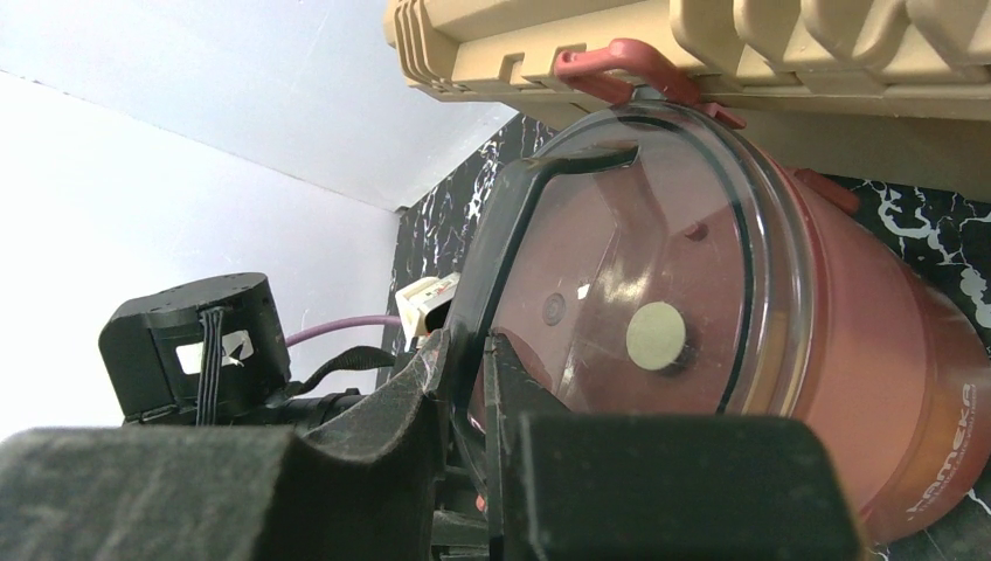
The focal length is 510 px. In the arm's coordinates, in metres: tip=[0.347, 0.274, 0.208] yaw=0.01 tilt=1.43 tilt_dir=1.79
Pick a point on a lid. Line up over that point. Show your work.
Lid: pixel (655, 316)
Spot straight below the gripper: (569, 367)
Gap right in the image ≈ 0.031 m
Gap up in the image ≈ 0.011 m
Image right, in the arm's axes = (cos(yaw), sin(yaw)) = (cos(0.01), sin(0.01)) = (1.000, 0.010)
Image up, in the arm's axes = (-sin(yaw), cos(yaw)) = (-0.010, 1.000)
Move = gap right · image right + gap up · image up = 0.031 · (1.000, 0.010) + 0.011 · (-0.010, 1.000) = (0.031, 0.011) m
Goal = tip + move = (0.347, 0.274) + (0.031, 0.011) = (0.378, 0.285) m
Distance to move = √(0.031² + 0.011²) = 0.033 m
Lined up before the move (within 0.02 m)? 0.033 ≥ 0.02, so no
